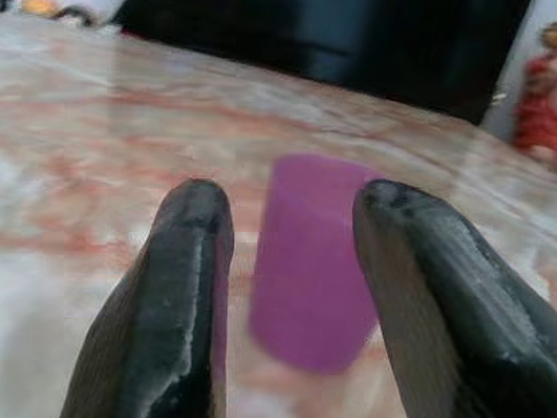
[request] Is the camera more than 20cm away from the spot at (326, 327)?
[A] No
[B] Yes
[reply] B
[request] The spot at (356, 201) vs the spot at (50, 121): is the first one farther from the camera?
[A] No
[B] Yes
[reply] A
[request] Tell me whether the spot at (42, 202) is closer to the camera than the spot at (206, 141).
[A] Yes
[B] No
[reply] A
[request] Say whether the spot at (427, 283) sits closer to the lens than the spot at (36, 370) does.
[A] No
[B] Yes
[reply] B
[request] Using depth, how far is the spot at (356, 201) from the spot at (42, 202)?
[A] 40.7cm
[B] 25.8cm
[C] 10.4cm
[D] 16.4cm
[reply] B
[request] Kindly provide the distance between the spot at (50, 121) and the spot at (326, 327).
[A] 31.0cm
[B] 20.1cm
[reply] A
